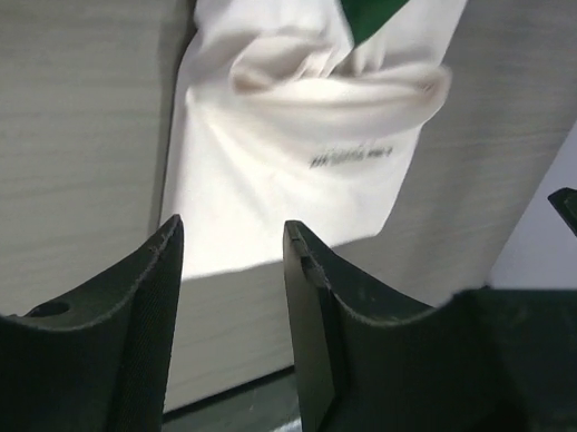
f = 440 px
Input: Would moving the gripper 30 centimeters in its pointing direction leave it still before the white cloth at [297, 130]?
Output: No.
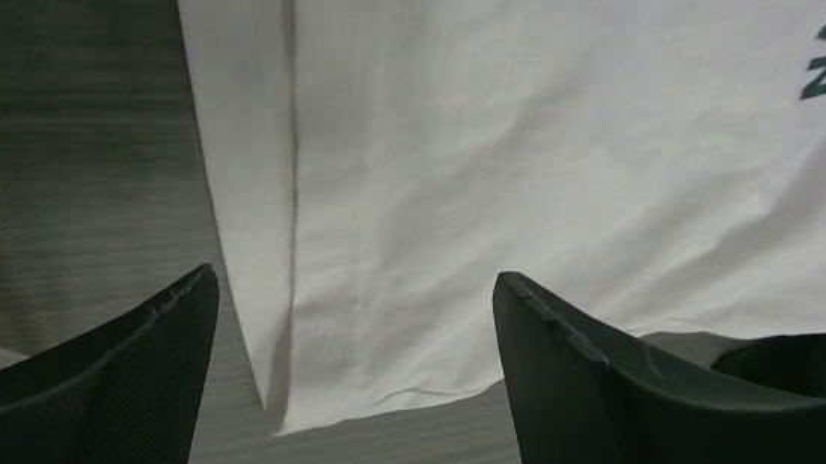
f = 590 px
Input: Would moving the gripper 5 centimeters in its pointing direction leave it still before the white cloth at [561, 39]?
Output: Yes.
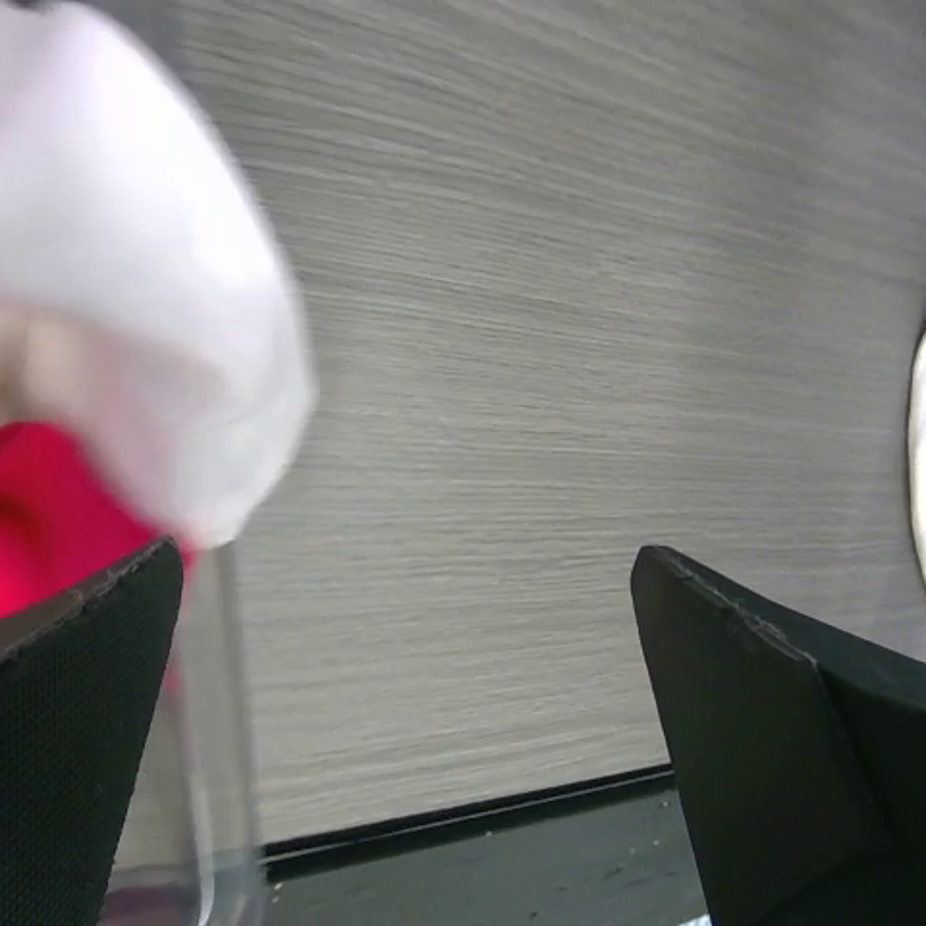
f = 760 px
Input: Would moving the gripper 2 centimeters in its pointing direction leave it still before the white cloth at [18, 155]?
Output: Yes.
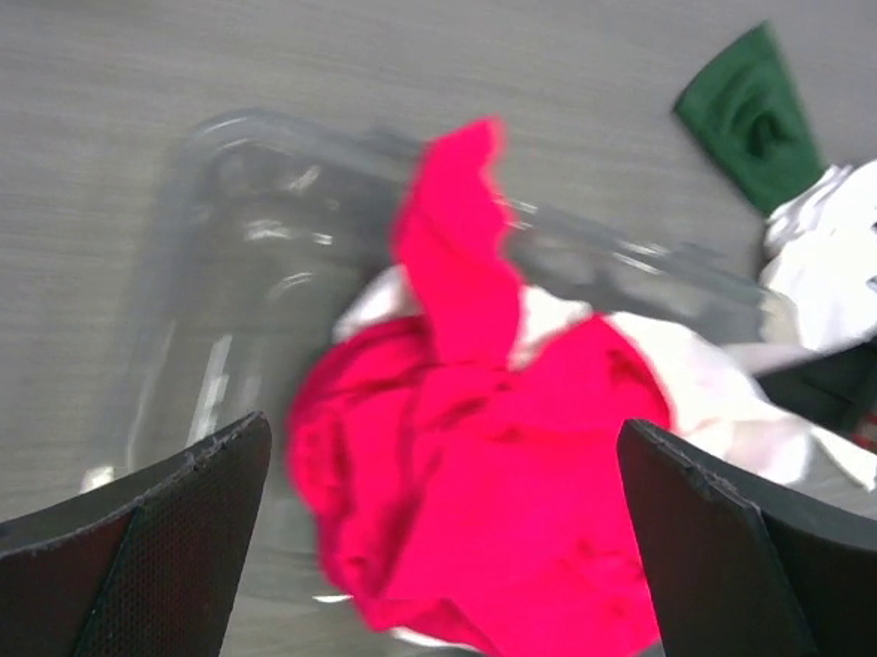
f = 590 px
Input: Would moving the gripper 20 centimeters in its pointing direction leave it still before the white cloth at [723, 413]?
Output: No.
